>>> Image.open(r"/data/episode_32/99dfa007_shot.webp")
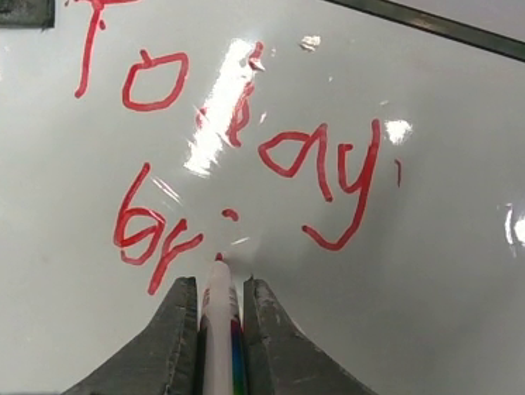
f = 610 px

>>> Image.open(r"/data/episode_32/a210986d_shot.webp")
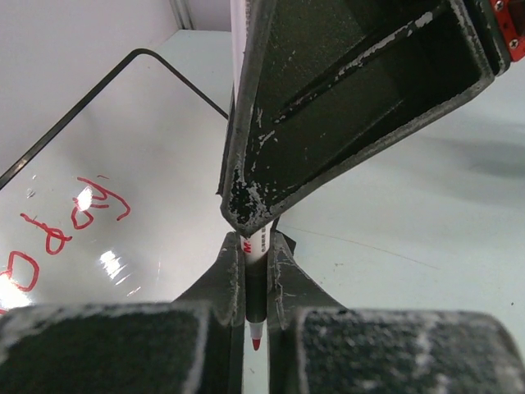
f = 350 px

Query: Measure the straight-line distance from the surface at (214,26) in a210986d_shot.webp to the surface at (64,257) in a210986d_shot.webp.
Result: ~0.708 m
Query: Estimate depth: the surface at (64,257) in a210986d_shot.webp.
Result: ~0.238 m
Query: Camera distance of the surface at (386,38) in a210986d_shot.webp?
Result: ~0.090 m
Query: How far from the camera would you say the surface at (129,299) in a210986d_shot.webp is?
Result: ~0.254 m
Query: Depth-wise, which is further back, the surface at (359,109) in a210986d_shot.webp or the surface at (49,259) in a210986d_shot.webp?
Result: The surface at (49,259) in a210986d_shot.webp
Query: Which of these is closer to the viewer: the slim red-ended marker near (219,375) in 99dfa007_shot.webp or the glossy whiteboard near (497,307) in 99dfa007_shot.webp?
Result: The slim red-ended marker
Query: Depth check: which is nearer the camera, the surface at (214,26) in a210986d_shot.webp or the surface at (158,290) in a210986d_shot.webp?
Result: The surface at (158,290) in a210986d_shot.webp
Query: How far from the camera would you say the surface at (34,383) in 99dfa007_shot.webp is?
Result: ~0.217 m
